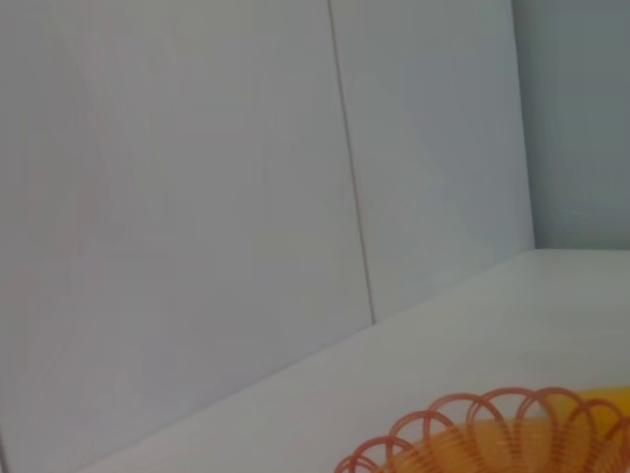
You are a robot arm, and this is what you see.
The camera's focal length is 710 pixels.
| the spot at pixel (363, 27) z-depth (millimeters) | 742 |
| the spot at pixel (313, 198) → the spot at pixel (197, 80) length (millimeters) | 169 |
| far object the spot at pixel (243, 317) vs the spot at pixel (524, 13) | spot at pixel (524, 13) |
| sensor-to-spot at pixel (313, 198) distance (millimeters) | 699 |
